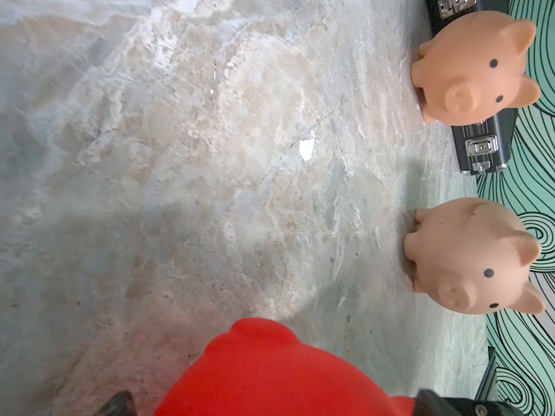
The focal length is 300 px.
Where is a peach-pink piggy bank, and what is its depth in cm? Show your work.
Pixel: (472, 247)
Endpoints: (474, 198), (474, 313)
Size in pixels = 313 − 198 = 115 px
True size ≈ 10.6 cm
Distance from the camera = focal length × true size / size in pixels = 300 × 10.6 / 115 = 27.7 cm
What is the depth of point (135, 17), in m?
0.129
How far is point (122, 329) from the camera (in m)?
0.121
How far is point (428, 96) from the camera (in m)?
0.360
